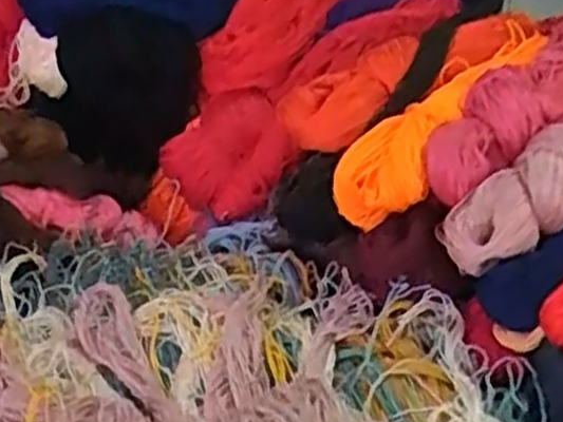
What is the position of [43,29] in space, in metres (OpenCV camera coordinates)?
(-0.275, -0.210, 0.961)

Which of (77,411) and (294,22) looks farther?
(294,22)

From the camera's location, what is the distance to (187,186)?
81.9cm

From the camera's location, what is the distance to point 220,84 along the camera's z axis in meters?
0.819

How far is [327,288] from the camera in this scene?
27.34 inches

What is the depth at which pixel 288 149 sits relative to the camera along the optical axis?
2.516 ft

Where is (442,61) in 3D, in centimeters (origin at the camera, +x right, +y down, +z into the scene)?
(13.4, -12.6, 73.0)

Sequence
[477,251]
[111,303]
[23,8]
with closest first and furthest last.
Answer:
[477,251], [111,303], [23,8]

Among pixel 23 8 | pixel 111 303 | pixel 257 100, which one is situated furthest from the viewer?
pixel 23 8

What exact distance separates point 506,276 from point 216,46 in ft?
1.194

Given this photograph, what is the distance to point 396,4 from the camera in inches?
31.21

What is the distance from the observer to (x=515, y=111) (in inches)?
25.40

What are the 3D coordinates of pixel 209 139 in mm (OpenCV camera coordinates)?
(-69, -68, 807)

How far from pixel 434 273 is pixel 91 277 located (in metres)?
0.311

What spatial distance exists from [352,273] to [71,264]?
0.272 m

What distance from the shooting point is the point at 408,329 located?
2.084 ft

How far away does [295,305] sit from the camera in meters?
0.700

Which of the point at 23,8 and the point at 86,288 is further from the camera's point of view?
the point at 23,8

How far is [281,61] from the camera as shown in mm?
794

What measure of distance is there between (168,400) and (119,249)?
0.644 ft

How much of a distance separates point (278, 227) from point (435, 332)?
17.9 cm

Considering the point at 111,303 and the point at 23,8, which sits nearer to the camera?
the point at 111,303

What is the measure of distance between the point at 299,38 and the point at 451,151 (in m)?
0.225
